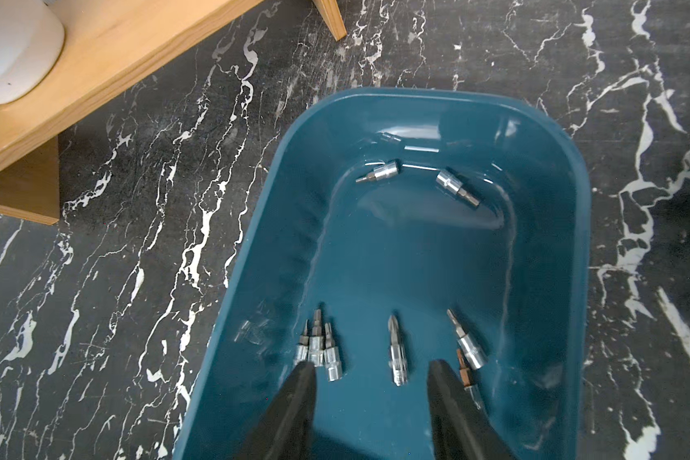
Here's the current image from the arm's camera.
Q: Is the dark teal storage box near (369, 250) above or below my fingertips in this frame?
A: Above
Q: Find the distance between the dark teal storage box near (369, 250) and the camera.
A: Approximately 8.2 in
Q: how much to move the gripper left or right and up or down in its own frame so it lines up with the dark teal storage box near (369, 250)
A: Left 0.2 in, then down 1.0 in
